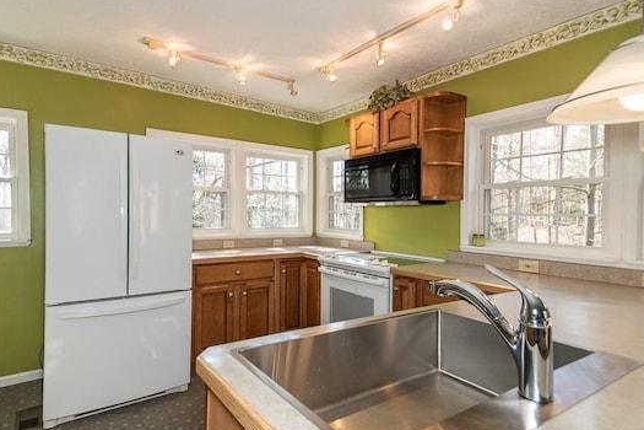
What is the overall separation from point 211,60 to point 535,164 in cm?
252

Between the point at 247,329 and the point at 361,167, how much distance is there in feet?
5.84

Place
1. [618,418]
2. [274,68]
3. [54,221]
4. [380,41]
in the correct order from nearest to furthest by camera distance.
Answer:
[618,418] < [54,221] < [380,41] < [274,68]

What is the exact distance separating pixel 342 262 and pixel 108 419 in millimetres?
1926

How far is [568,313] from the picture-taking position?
1.46 m

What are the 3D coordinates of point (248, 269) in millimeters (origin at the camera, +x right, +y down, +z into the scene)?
(-663, 484, 3118)

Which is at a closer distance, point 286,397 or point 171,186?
point 286,397

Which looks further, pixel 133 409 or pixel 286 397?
pixel 133 409

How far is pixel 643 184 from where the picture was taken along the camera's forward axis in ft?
6.93

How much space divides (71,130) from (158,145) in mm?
506

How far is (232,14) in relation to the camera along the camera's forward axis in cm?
213

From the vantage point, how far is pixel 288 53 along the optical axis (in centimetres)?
268

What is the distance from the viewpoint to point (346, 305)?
2964mm

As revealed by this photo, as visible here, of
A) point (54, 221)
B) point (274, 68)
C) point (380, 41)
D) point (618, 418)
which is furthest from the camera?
point (274, 68)

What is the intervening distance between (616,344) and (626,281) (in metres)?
1.33

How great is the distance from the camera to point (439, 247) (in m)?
3.08

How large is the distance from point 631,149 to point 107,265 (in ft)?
10.5

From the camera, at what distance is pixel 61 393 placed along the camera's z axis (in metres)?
2.04

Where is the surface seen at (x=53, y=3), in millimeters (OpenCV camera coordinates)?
(-1571, -1234, 1980)

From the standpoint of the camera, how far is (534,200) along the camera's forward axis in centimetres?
265

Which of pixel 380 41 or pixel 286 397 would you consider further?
pixel 380 41

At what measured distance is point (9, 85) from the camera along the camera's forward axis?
251 cm

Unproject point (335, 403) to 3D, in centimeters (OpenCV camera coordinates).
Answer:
(4, 59, 111)
